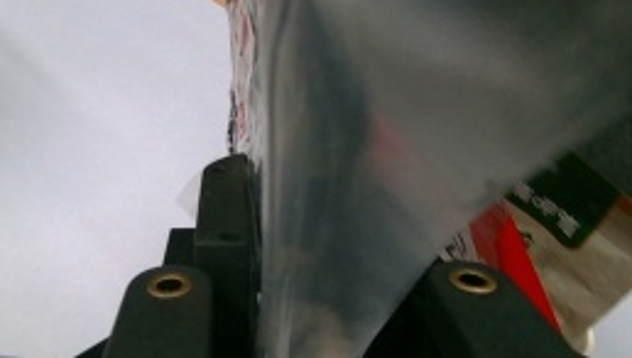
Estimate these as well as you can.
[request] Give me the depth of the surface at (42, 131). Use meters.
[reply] It's about 0.443 meters away.
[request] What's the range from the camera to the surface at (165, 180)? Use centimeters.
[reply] It's 42.6 centimeters away.
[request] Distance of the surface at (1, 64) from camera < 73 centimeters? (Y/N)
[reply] Y
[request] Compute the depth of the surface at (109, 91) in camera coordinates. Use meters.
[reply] I'd say 0.487 meters.
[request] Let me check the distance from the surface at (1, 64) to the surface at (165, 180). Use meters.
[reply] Estimated: 0.231 meters.
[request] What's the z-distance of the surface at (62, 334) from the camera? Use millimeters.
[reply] The surface at (62, 334) sits about 331 millimeters away.
